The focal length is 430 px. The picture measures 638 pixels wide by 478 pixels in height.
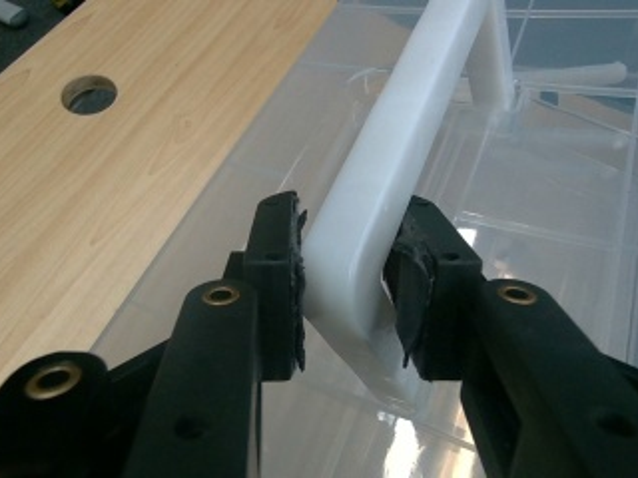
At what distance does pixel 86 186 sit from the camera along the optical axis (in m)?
0.356

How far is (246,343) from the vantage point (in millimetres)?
66

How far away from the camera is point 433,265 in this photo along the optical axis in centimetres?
8.6

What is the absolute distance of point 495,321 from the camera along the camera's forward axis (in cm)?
7.2

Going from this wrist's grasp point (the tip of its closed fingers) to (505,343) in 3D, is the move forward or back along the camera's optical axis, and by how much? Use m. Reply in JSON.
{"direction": "back", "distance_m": 0.040}

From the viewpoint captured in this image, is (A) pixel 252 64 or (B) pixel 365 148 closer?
(B) pixel 365 148

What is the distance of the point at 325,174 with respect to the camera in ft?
1.262

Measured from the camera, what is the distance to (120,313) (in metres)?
0.313

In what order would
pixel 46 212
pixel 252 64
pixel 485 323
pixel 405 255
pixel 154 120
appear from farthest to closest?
pixel 252 64 > pixel 154 120 > pixel 46 212 > pixel 405 255 > pixel 485 323

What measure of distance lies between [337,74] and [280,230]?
37.9cm

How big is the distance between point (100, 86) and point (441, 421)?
0.412 metres

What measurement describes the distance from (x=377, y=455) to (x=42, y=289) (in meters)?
0.267

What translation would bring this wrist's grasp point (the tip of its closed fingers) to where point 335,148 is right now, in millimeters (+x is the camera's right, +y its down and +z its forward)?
(12, -79, 290)

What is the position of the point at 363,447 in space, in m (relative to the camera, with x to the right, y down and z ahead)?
(0.030, 0.139, 0.288)

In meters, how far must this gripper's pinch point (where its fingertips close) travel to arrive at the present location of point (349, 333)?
0.028

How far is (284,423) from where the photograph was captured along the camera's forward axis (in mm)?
290

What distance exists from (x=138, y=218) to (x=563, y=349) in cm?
34.0

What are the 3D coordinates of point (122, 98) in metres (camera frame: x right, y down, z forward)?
(-0.184, -0.131, 0.400)

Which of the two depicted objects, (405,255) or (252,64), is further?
(252,64)

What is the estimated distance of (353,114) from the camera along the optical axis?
0.418 m

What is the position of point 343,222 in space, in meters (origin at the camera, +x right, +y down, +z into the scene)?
(0.006, -0.004, 0.101)

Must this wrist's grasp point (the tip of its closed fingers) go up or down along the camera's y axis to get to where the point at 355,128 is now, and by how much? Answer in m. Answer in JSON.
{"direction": "up", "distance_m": 0.100}

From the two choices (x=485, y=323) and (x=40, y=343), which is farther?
(x=40, y=343)

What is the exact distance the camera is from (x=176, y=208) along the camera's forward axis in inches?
14.00

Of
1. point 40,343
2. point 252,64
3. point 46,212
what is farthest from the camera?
point 252,64

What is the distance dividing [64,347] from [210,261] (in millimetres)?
117

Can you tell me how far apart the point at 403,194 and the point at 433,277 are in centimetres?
3.3
